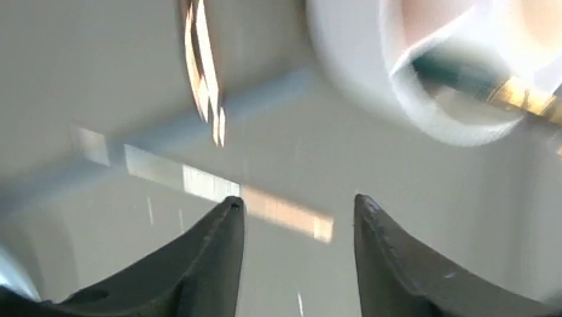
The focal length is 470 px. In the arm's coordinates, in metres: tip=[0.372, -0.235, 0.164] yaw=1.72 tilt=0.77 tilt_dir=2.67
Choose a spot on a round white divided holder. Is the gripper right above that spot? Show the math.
Round white divided holder: at (522, 19)
Going straight down, the gripper lands at: (177, 119)
Gap right in the image: about 0.160 m
Gap up in the image: about 0.054 m
Image right, in the arm's axes = (cos(yaw), sin(yaw)) = (cos(1.72), sin(1.72)) = (-0.149, 0.989)
Image up, in the arm's axes = (-sin(yaw), cos(yaw)) = (-0.989, -0.149)
Move = gap right * image right + gap up * image up = 0.160 * (-0.149, 0.989) + 0.054 * (-0.989, -0.149) = (-0.077, 0.150) m
Goal = tip + move = (0.372, -0.235) + (-0.077, 0.150) = (0.295, -0.085) m
Length of the move = sqrt((-0.077)^2 + 0.150^2) = 0.169 m
Lined up (within 0.02 m)? 0.169 >= 0.02, so no
